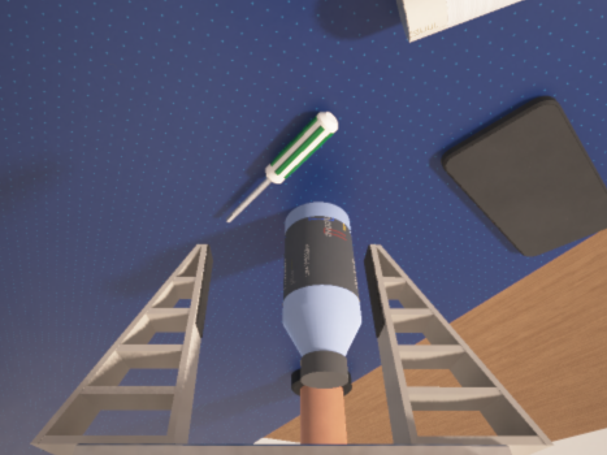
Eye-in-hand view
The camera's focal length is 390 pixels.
Looking at this photo, would you say the point at column 328, row 100 is nearer to the camera than the phone at column 533, row 178? (Y/N)
Y
the depth at the screwdriver at column 294, row 155?
Approximately 10.2 inches.
the point at column 489, row 187 further from lens than the point at column 56, row 324
(Y/N)
N
The bottle at column 320, row 291 from the screwdriver at column 294, row 155, distance?
They're about 3.6 inches apart.
